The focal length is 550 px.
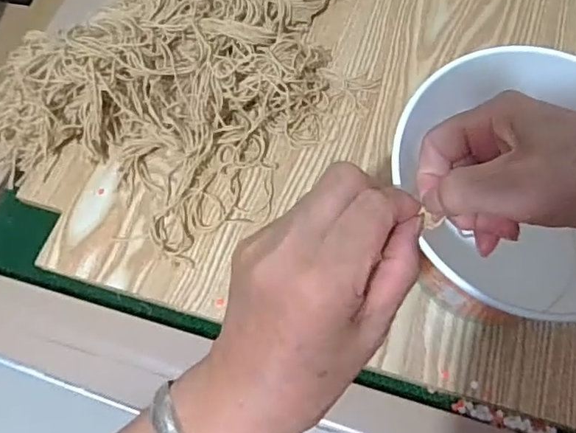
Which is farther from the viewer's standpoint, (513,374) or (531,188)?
(513,374)

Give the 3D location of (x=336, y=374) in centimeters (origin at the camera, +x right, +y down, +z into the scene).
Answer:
(2.3, 6.7, 25.5)

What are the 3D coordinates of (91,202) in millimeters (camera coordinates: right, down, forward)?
(-149, -15, 462)

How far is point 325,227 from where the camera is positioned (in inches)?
9.79

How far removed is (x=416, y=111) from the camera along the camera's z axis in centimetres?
31.7

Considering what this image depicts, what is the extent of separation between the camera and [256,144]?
1.499ft

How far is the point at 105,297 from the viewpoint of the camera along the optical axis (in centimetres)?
45.3

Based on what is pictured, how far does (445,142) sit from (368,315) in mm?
94

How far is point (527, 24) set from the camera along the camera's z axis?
482 millimetres

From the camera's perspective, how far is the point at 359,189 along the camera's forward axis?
0.256 meters

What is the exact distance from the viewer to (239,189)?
1.480 ft

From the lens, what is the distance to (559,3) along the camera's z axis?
0.487 metres

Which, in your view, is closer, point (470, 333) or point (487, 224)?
point (487, 224)

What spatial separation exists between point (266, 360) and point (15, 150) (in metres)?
0.331

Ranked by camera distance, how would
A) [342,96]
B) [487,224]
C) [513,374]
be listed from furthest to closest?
[342,96] → [513,374] → [487,224]

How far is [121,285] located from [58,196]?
92 millimetres

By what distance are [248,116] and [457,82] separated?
203 mm

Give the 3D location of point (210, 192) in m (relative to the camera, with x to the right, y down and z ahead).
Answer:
(-0.058, -0.022, 0.452)

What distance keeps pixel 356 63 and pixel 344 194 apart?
0.264m

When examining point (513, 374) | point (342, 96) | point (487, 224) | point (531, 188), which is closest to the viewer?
point (531, 188)

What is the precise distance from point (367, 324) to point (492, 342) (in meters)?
0.182

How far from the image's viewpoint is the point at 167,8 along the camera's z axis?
1.505 ft
